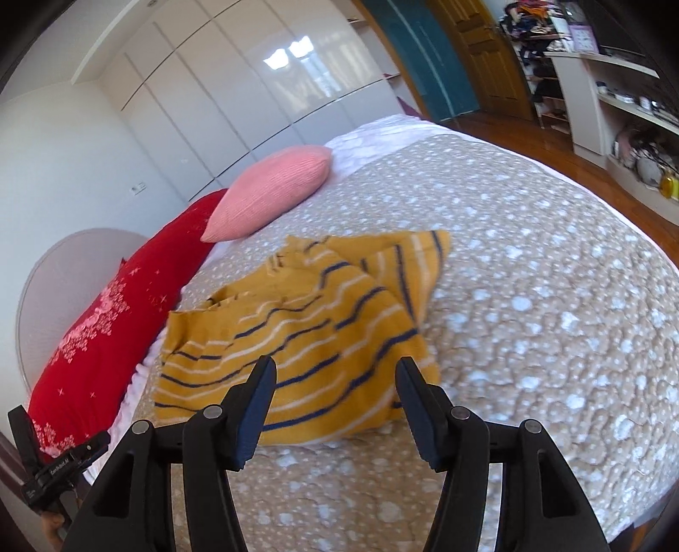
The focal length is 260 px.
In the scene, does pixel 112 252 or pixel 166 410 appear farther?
pixel 112 252

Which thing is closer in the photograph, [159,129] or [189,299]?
[189,299]

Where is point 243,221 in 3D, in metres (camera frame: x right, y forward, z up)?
(-0.248, 0.659, 0.193)

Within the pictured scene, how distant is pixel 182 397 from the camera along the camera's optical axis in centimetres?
27.6

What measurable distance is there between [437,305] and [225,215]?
24.56 inches

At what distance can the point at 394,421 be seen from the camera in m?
0.175

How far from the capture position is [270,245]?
1.882ft

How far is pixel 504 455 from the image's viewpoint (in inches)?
2.23

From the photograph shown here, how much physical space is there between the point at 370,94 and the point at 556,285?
2193mm

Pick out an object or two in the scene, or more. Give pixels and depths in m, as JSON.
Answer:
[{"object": "pink cushion", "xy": [272, 191], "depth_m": 0.616}]

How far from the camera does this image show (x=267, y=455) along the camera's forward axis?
0.201 m

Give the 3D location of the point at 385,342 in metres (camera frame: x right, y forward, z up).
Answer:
(0.034, 0.170, -0.034)

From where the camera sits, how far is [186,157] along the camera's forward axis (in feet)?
6.254

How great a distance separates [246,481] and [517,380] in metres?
0.246

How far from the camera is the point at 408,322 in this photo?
17.2 cm

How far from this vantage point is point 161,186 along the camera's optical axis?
6.424 feet

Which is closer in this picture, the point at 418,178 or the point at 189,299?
the point at 418,178

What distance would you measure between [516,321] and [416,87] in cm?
317.8
